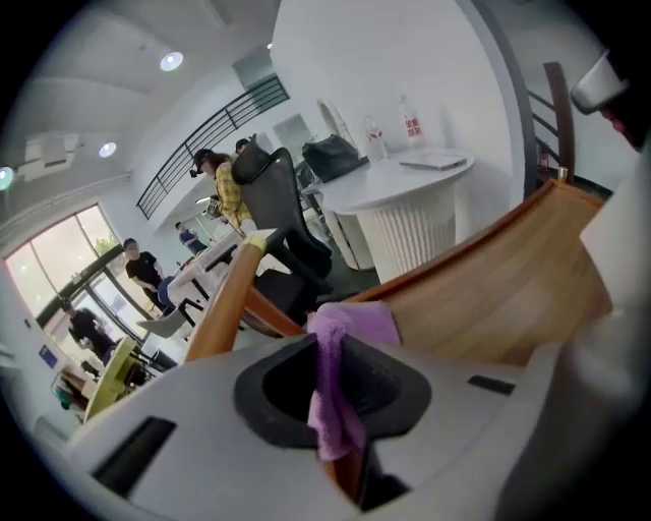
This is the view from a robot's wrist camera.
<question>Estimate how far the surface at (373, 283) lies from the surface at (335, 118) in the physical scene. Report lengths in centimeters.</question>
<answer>158.7cm</answer>
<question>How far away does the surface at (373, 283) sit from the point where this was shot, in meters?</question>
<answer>1.056m</answer>
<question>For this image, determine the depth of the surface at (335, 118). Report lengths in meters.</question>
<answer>1.187m</answer>
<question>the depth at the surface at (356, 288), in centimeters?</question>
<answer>109.0cm</answer>
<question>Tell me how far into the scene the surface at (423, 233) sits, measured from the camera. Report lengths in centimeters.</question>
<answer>30.5cm</answer>
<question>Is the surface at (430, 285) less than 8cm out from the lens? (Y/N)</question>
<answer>N</answer>
